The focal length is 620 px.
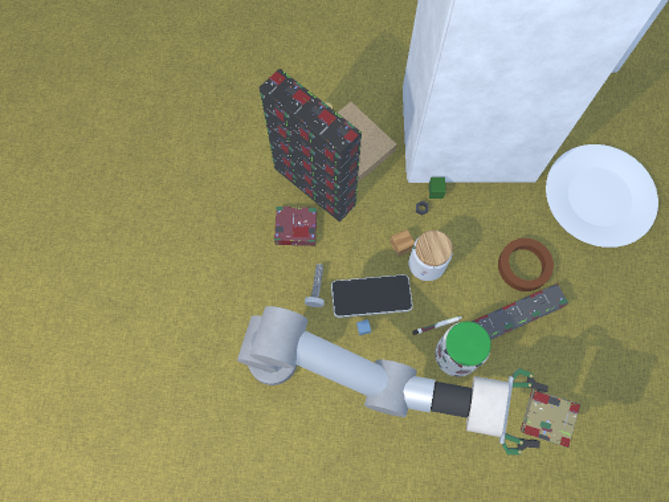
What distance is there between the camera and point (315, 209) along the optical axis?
130.2 cm

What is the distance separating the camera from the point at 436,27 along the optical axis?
97.0 cm

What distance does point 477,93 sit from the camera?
3.419 ft

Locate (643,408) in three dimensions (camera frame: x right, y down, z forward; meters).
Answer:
(0.605, 0.309, 1.189)

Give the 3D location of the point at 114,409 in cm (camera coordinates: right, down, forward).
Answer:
(-41.9, 30.4, 118.9)

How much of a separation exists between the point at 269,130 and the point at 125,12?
578mm

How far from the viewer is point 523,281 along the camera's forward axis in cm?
125.3

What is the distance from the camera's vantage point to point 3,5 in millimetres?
1508

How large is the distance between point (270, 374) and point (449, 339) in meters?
0.34

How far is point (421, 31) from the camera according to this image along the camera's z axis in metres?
1.13

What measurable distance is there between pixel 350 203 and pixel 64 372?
2.147ft

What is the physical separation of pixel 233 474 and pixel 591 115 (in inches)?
43.06

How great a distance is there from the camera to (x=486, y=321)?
121.1 cm

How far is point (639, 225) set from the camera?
51.51 inches

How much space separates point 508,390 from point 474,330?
16.7 cm

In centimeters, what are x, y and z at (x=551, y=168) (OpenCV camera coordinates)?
(47.5, -17.9, 135.1)

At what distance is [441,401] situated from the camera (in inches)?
38.93
